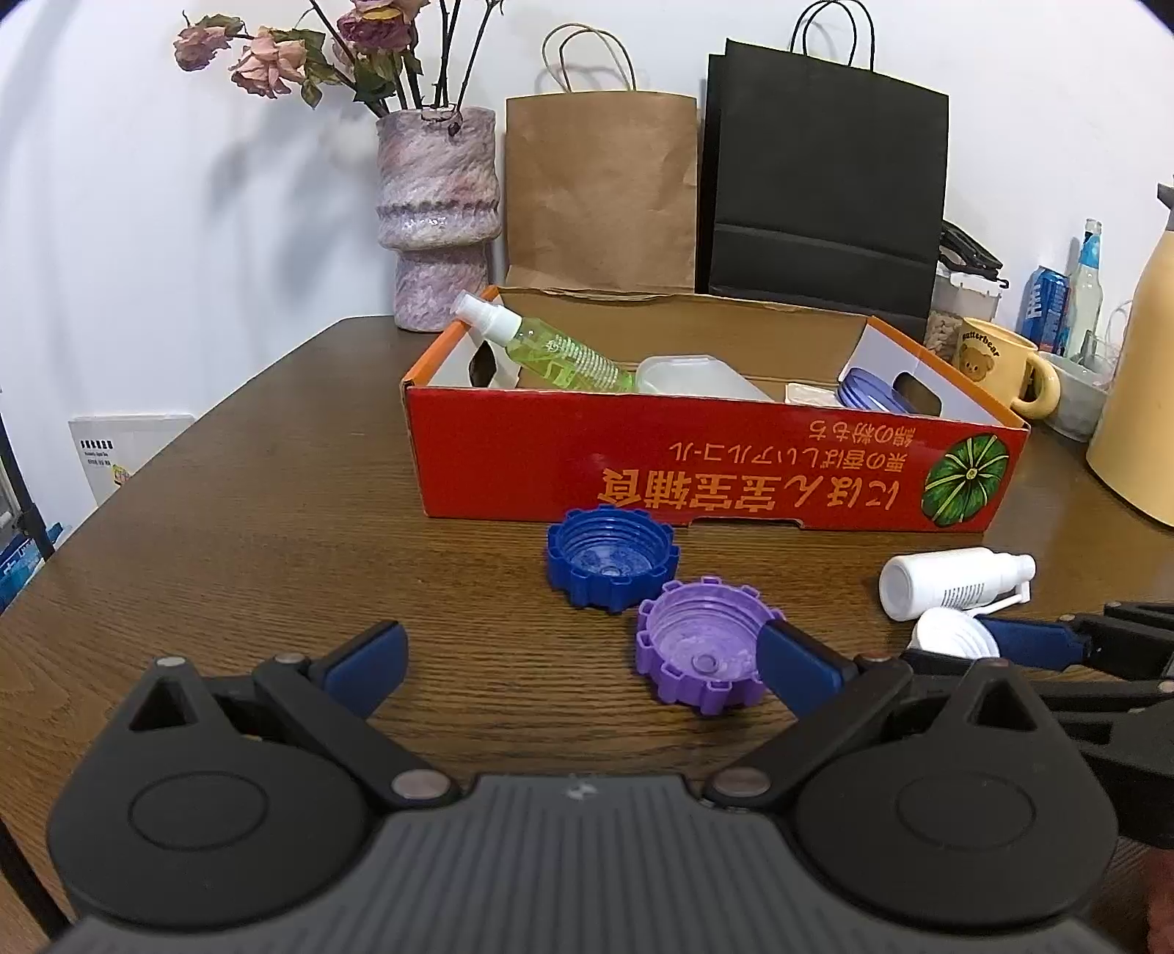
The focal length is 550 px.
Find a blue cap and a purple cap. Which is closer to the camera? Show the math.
Blue cap: pixel (611, 558), depth ≈ 22.7 cm
Purple cap: pixel (701, 654), depth ≈ 18.2 cm
Compare the depths: 18.2 < 22.7
Answer: purple cap
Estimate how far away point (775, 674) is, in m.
0.124
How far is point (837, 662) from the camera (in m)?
0.102
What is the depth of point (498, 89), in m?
0.506
